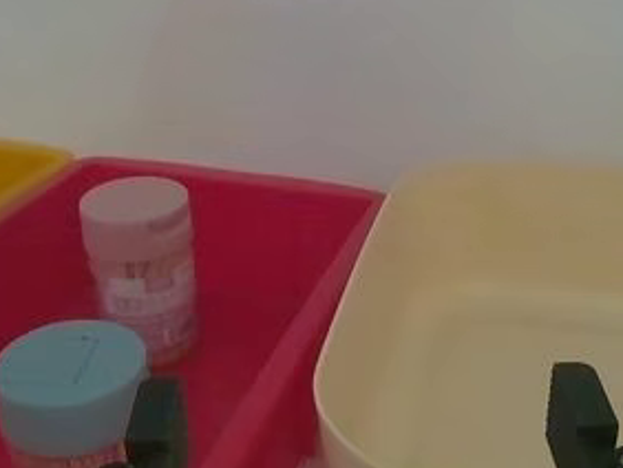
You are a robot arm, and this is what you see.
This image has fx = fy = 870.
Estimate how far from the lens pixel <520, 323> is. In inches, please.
18

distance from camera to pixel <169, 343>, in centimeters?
41

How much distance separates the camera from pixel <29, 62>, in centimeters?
57

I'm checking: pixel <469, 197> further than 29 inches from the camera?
no

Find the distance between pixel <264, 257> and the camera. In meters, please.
0.46

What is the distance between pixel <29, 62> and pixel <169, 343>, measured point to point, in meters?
0.26

